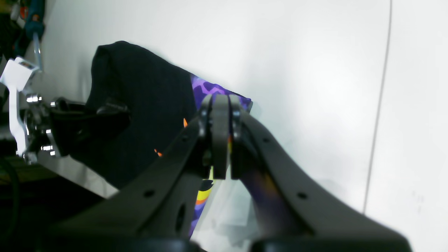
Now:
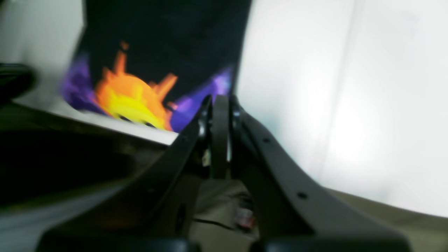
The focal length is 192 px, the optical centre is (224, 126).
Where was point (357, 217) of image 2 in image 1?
on the gripper
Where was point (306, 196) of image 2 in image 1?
on the gripper
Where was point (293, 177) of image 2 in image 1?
on the gripper
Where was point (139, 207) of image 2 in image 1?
on the gripper
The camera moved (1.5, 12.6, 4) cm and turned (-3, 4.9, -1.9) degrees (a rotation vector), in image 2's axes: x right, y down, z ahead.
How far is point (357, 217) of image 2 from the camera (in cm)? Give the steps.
In image 1: it moves with the camera, so can't triangulate
Depth by eye: about 5.1 cm
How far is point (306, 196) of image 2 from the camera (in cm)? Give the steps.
In image 1: it moves with the camera, so can't triangulate
Depth by eye: about 5.8 cm
